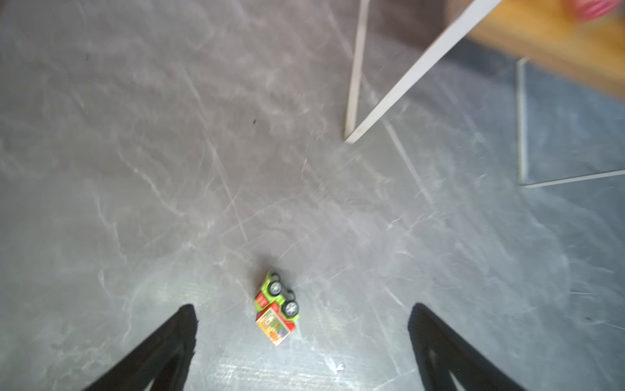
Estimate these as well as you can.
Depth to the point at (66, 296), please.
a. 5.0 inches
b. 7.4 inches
b.
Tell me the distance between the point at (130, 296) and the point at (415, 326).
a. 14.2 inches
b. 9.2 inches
b.
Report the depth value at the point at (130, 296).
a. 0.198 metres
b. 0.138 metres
a.
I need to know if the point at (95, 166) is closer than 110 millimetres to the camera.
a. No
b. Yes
a.
